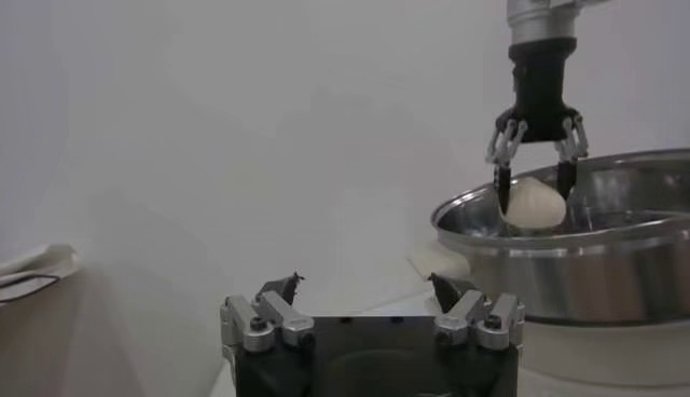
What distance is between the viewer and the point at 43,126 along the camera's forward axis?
60.1cm

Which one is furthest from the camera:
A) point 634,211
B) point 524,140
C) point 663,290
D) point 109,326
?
point 109,326

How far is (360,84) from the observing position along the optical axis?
2.162 feet

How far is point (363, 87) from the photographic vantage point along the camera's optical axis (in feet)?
2.167

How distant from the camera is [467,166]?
71.0 centimetres

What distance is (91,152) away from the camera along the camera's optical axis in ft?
2.022

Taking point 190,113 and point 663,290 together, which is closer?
point 663,290

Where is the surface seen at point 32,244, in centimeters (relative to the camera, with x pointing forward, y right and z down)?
(62.7, -56.1, 7.9)

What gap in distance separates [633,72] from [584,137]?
51.9 centimetres

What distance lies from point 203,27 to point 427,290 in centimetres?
65.0

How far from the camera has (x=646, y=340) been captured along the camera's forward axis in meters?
0.269

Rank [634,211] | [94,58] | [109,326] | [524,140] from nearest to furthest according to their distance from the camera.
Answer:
[524,140], [634,211], [94,58], [109,326]

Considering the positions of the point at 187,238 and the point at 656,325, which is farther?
the point at 187,238

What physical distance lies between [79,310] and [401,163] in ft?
2.192

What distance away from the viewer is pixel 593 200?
45.1 cm

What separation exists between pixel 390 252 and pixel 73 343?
2.070ft

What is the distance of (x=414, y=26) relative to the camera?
65.6cm

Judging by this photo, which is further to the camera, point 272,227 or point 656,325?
point 272,227

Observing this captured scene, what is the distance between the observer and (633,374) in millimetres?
282

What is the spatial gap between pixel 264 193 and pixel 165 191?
0.177 metres

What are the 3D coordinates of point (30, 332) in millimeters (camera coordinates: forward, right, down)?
(652, -586, 246)

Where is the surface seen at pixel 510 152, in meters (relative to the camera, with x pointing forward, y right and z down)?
(0.390, 0.181, -0.052)

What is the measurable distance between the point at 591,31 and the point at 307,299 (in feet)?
2.568
